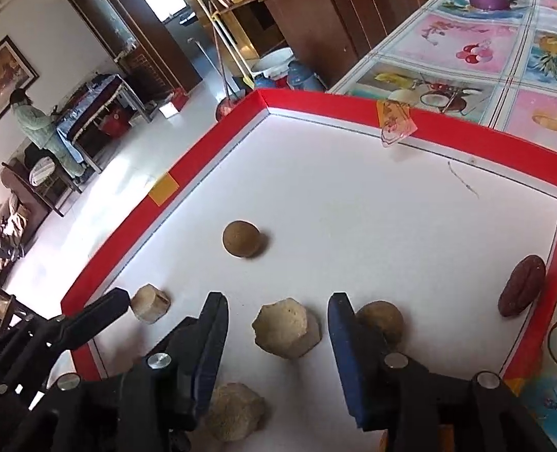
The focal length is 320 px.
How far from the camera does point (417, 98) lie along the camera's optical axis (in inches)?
9.02

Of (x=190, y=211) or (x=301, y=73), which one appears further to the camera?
(x=301, y=73)

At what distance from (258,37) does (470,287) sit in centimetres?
208.6

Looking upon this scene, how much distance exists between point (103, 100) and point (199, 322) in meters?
3.695

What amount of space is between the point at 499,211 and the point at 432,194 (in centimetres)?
4.0

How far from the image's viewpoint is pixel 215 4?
156.0 centimetres

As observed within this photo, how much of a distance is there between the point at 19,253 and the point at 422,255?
446.5 centimetres

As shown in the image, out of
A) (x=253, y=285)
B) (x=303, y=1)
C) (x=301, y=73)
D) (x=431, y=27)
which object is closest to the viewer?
(x=253, y=285)

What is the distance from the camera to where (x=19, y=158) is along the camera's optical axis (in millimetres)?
3309

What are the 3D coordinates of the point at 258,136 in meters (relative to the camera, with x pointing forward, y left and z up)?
(0.269, 0.017, 0.078)

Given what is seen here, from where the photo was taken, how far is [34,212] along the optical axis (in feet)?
10.576

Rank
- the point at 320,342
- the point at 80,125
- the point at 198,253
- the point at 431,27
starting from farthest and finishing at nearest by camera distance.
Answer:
the point at 80,125
the point at 431,27
the point at 198,253
the point at 320,342

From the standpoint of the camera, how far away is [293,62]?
1.449 metres

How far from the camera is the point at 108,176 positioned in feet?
9.375

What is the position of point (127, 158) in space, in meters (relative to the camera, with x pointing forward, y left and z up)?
(2.894, 1.525, 0.679)

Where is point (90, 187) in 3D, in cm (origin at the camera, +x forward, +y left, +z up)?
(298.4, 203.4, 40.7)

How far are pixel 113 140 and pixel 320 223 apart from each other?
4192 mm

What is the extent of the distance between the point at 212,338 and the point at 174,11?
5.378m

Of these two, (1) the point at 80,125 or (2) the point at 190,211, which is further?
(1) the point at 80,125

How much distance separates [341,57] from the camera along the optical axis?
136.6 centimetres

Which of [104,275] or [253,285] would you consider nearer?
[253,285]

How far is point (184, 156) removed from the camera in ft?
0.823

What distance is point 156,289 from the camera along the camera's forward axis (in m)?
0.199
